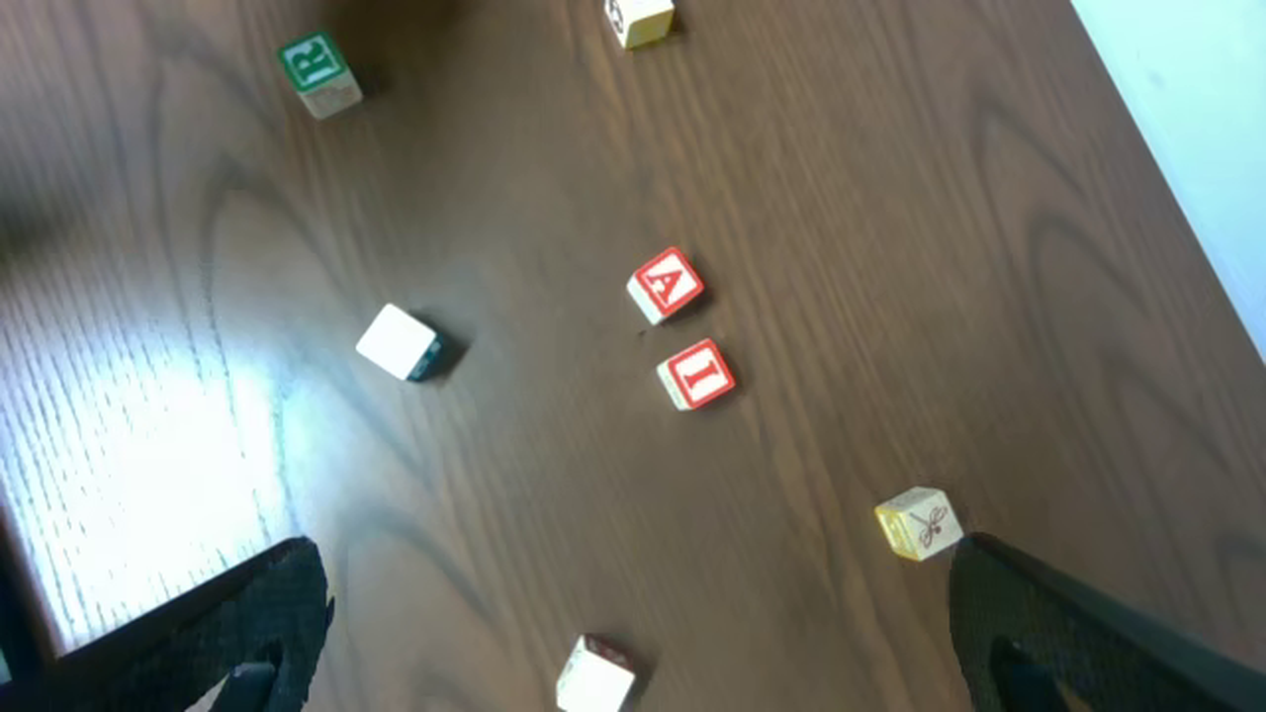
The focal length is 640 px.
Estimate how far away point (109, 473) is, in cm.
33.7
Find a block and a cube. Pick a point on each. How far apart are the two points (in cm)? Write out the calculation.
Block: pixel (916, 515), depth: about 35.9 cm
Cube: pixel (697, 376), depth: about 35.2 cm
Gap in the image plane: about 14.7 cm
Depth gap = 35.9 - 35.2 = 0.7 cm
Total distance = sqrt(gap in the image plane^2 + depth gap^2) = sqrt(14.7^2 + 0.7^2) = 14.7 cm
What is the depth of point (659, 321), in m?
0.385
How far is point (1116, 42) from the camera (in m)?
0.446
